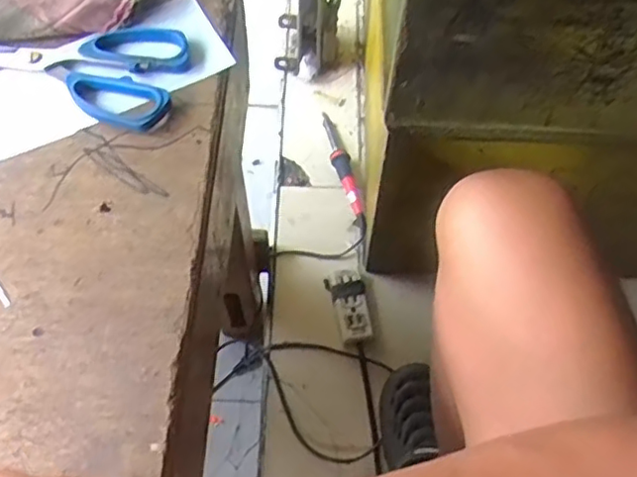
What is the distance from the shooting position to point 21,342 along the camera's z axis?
36.3 cm

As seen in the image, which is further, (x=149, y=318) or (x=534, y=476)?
(x=149, y=318)

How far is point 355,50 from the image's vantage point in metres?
1.197

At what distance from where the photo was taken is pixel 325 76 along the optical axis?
1.174m

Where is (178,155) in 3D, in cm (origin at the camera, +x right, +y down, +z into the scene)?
(-9.6, -5.7, 43.4)

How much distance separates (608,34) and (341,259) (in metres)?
0.516

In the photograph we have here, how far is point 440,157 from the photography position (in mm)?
706

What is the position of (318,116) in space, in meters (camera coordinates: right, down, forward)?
(0.000, -0.215, 1.113)

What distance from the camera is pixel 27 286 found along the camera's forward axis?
382 mm

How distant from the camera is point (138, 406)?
348mm

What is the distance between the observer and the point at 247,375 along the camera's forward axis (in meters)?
1.026

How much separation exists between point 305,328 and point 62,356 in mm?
561

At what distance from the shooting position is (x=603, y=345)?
396 mm

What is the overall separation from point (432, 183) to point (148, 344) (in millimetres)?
466

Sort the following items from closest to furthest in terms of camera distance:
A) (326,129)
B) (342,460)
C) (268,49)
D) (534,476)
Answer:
(534,476) < (342,460) < (326,129) < (268,49)

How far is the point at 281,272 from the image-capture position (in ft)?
3.130

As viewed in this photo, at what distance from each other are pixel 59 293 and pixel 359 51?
930 mm

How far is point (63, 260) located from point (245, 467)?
664mm

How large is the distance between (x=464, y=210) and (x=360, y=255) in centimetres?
51.3

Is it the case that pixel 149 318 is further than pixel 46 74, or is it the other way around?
pixel 46 74

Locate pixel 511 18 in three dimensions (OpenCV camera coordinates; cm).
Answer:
(15.9, -18.1, 52.3)

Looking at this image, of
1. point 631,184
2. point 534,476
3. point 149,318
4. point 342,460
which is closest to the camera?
point 534,476

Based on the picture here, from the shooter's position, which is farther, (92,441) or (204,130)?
(204,130)
